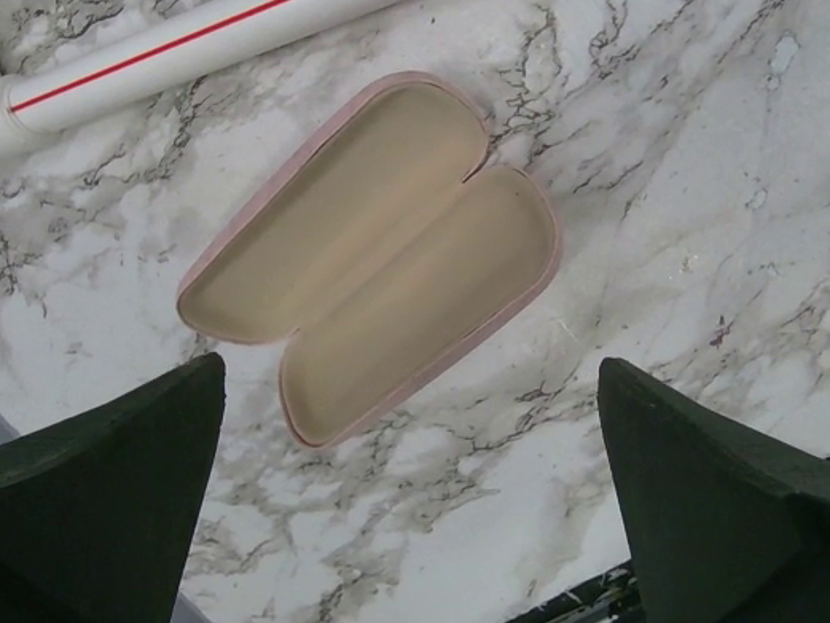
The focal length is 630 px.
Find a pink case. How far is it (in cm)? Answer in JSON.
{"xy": [386, 252], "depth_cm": 29.0}
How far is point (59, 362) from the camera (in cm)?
36.3
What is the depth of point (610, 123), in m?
0.250
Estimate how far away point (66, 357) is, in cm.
36.0
